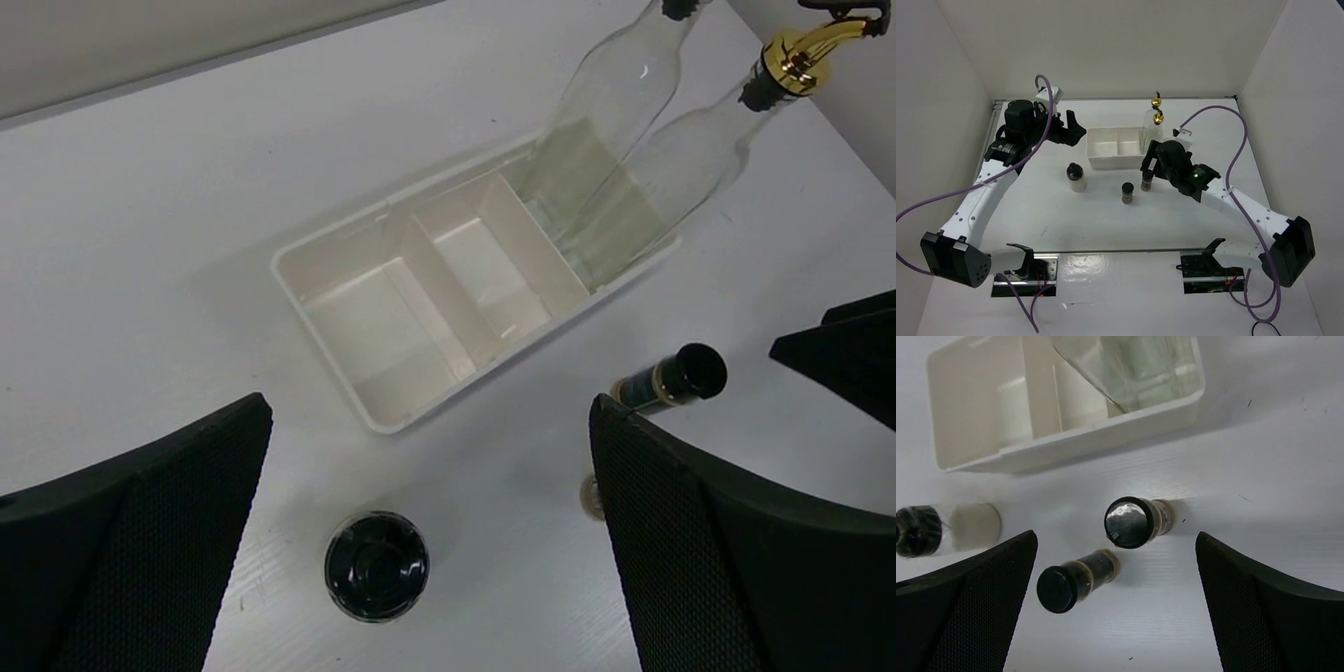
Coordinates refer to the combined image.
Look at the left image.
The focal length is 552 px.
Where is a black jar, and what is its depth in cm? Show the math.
Position in the image: (375, 565)
Edge pixels: (324, 567), (429, 567)
Span in pixels = 429 − 324 = 105 px
Real span ≈ 5.6 cm
Depth = focal length × real span / span in pixels = 552 × 5.6 / 105 = 29.4 cm
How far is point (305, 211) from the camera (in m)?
0.478
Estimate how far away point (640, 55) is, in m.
0.331
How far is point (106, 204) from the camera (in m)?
0.442
